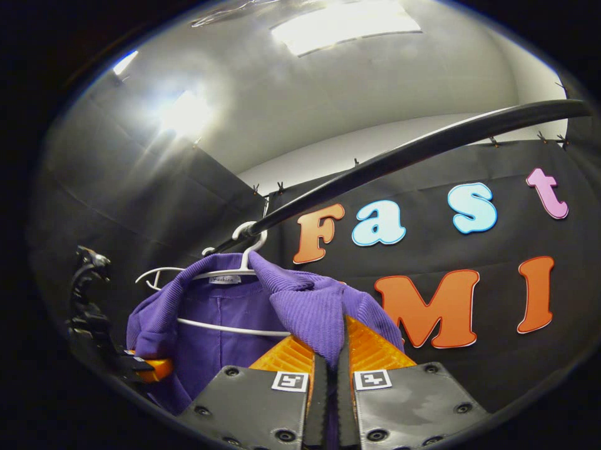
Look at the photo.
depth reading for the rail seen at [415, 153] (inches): 4
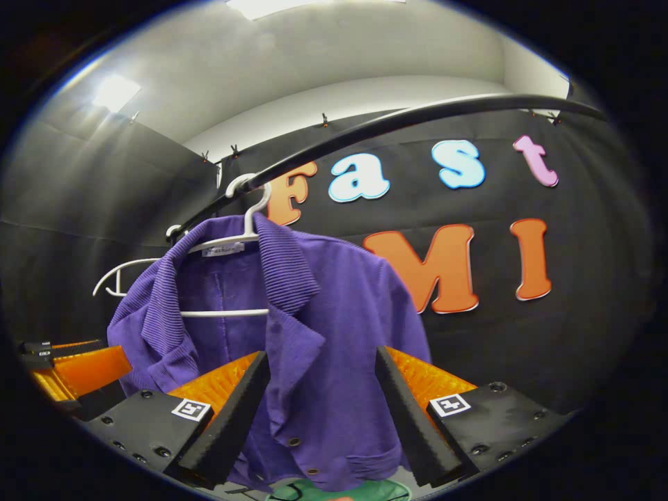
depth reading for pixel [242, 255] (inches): 11
